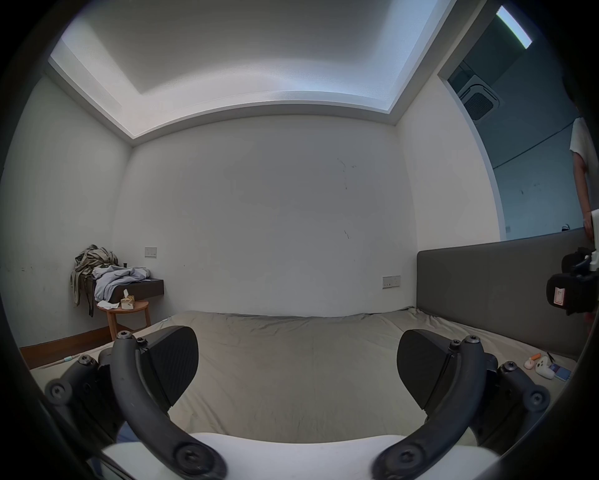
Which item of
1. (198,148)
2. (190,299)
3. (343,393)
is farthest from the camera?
(198,148)

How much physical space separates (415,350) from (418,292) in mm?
1577

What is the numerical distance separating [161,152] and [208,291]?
1638 mm

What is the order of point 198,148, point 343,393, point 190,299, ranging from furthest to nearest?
1. point 198,148
2. point 190,299
3. point 343,393

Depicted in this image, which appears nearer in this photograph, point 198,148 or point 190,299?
point 190,299

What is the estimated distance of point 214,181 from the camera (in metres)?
1.41

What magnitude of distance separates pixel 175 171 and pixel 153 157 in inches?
19.98

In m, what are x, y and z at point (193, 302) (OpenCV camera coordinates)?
(-0.912, 0.522, 1.293)

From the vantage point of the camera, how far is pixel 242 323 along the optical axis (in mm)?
1120

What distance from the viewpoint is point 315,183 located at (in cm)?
142.2

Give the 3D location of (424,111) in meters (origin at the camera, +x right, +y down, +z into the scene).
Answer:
(1.076, -1.121, 1.011)

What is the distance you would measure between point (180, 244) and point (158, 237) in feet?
0.99

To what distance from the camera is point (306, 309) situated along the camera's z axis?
1310 millimetres

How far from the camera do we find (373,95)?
4.791ft

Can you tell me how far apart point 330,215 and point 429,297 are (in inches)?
41.00

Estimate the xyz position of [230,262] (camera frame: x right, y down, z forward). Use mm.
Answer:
(-550, 166, 1338)

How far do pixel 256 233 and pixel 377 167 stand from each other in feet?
4.04

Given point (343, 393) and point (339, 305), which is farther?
point (339, 305)

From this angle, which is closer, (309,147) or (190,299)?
(190,299)

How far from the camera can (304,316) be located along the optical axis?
51.33 inches

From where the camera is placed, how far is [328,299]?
1.32 meters

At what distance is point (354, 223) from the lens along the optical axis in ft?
4.56

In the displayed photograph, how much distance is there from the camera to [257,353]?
738 mm
